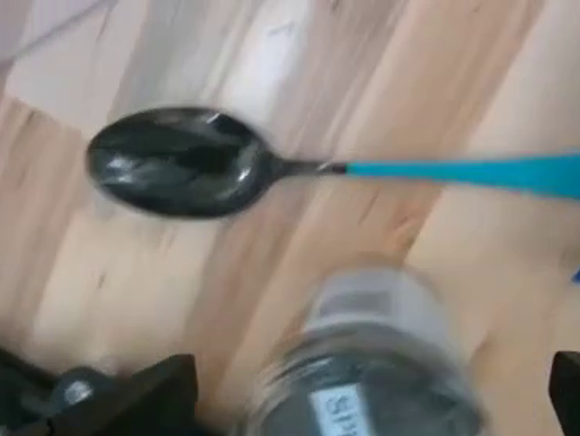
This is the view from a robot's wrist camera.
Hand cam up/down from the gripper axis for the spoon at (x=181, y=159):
up
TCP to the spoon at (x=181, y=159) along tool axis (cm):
9
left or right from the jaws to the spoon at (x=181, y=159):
left
